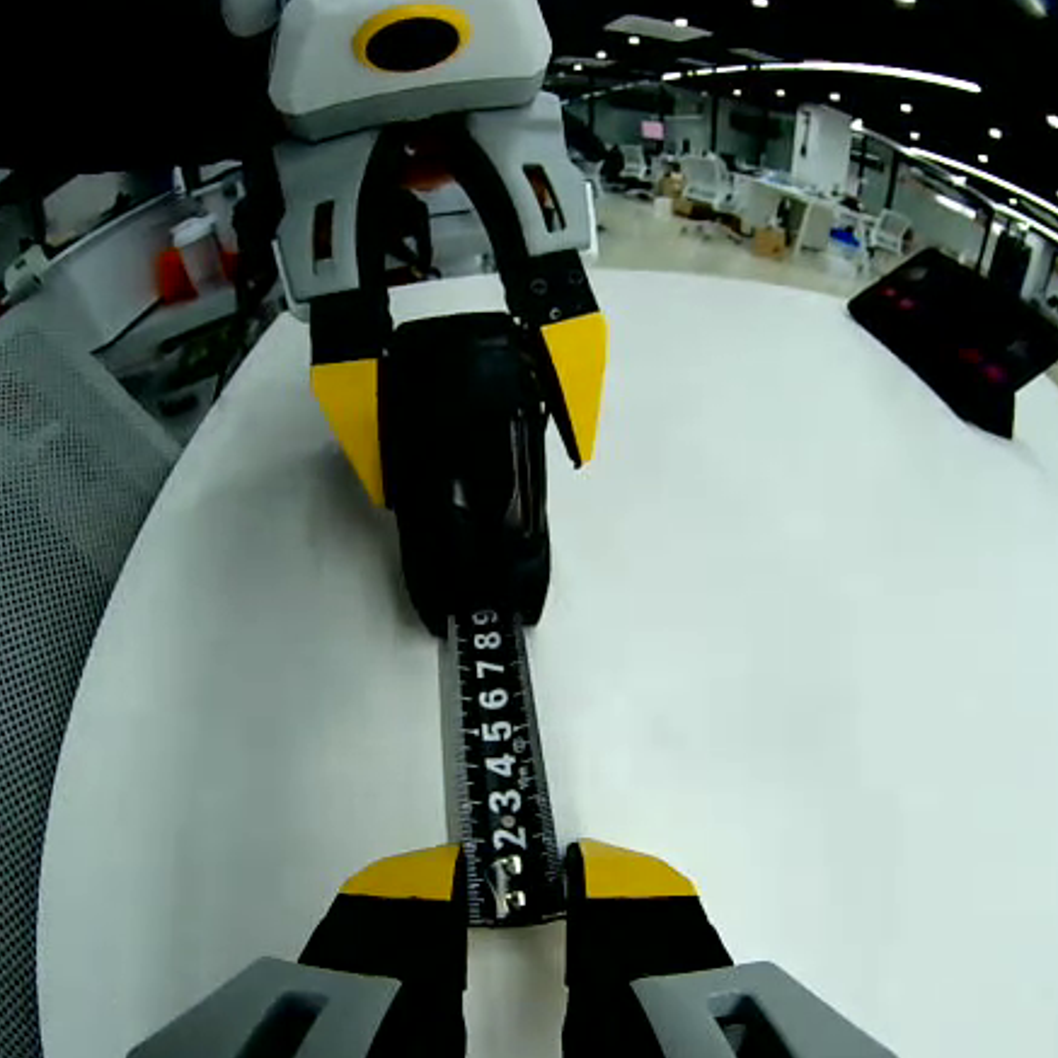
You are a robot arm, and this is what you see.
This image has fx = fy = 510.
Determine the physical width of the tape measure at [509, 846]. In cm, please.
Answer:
2.2
